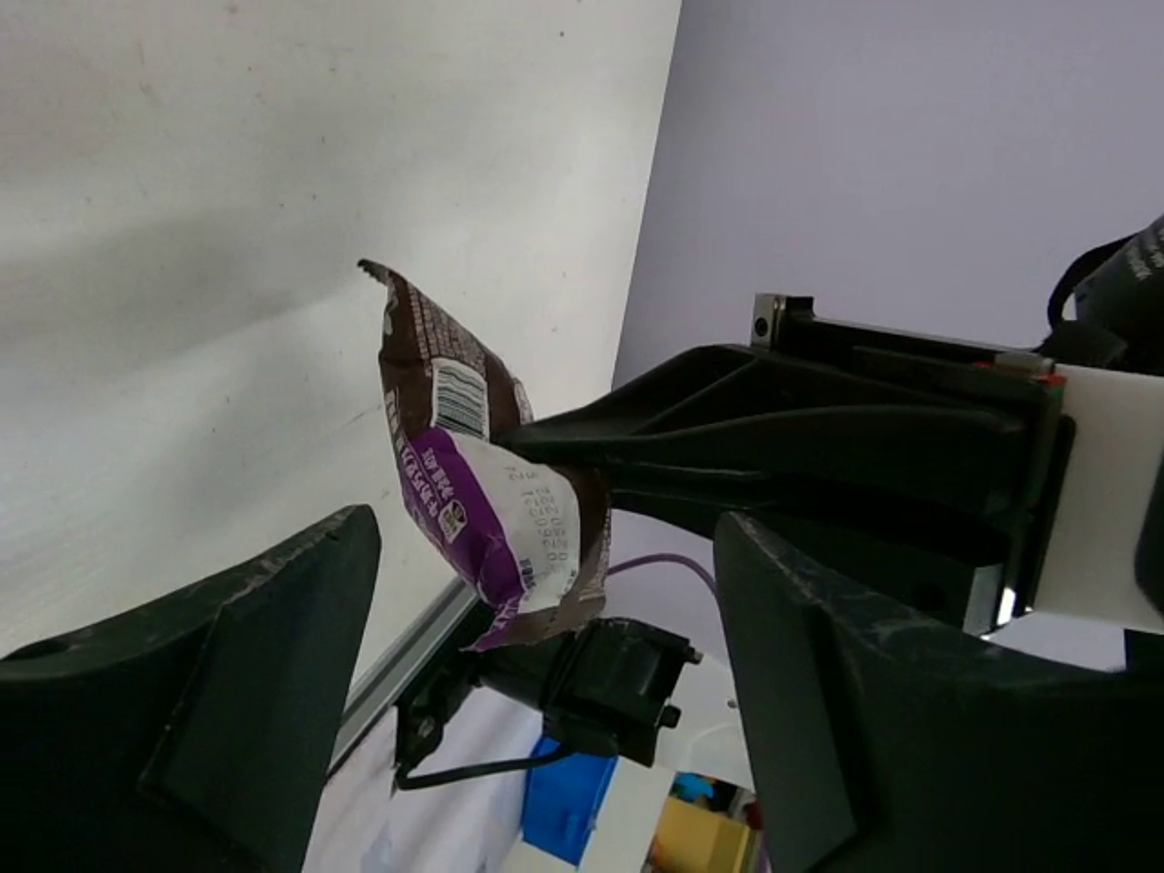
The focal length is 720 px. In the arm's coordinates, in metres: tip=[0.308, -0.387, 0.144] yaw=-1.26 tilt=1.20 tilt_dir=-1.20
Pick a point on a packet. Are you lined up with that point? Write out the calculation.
Packet: at (477, 491)
Where the gripper would land if lowered straight down: (106, 379)
Error right in the picture ≈ 0.008 m
Error up in the picture ≈ -0.008 m
Picture right, in the arm's axes = (cos(yaw), sin(yaw)) = (cos(-1.26), sin(-1.26)) = (0.306, -0.952)
Picture up, in the arm's axes = (-sin(yaw), cos(yaw)) = (0.952, 0.306)
Move = error right × picture right + error up × picture up = 0.008 × (0.306, -0.952) + (-0.008) × (0.952, 0.306) = (-0.005, -0.010) m
Target = tip + move = (0.308, -0.387) + (-0.005, -0.010) = (0.303, -0.397) m
Distance to move = √((-0.005)² + (-0.010)²) = 0.011 m
Lined up (within 0.02 m)? 0.011 < 0.02, so yes
